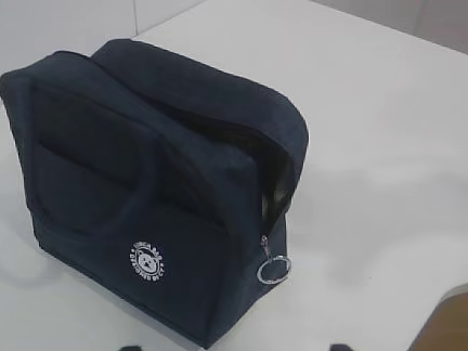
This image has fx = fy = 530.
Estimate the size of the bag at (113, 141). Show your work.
True span ~ 25.7 cm
Opposite edges: (4, 74), (285, 248)
Span in pixels = sqrt((285 - 4)**2 + (248 - 74)**2) = 331 px
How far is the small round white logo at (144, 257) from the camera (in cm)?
44.6
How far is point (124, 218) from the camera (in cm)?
40.6
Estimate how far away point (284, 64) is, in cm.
78.7
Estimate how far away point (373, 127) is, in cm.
68.0
